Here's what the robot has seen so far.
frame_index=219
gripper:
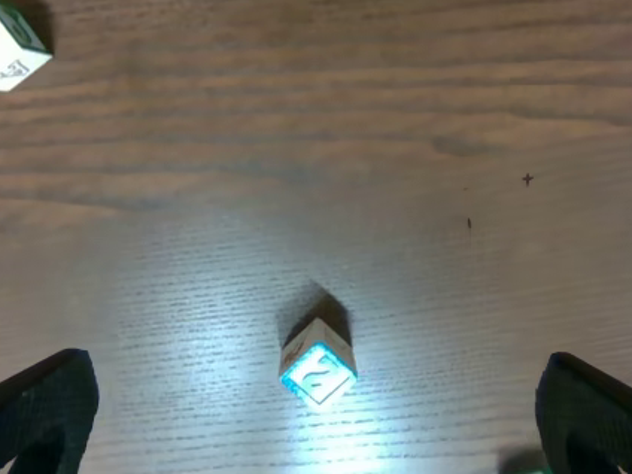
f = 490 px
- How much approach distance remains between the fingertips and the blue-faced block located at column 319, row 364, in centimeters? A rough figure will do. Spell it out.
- Eleven centimetres
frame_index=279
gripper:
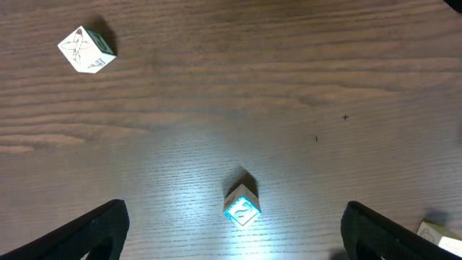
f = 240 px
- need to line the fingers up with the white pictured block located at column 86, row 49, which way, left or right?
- Left
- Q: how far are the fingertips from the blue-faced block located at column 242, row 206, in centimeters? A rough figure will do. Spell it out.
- Fifteen centimetres
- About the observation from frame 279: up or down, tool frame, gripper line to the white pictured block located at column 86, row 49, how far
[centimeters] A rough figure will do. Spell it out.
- Up: four centimetres
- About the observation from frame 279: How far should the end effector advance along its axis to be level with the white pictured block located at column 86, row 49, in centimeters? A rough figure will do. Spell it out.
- Fifteen centimetres
